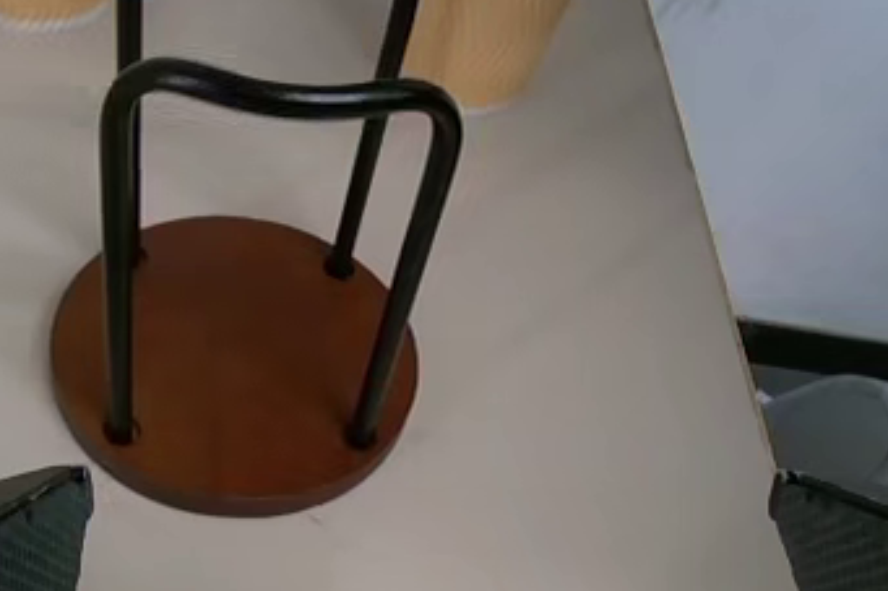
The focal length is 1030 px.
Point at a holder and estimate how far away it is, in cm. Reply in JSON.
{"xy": [253, 326], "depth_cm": 30.0}
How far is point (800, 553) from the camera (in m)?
0.099
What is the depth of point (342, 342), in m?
0.302
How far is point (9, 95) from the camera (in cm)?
35.2
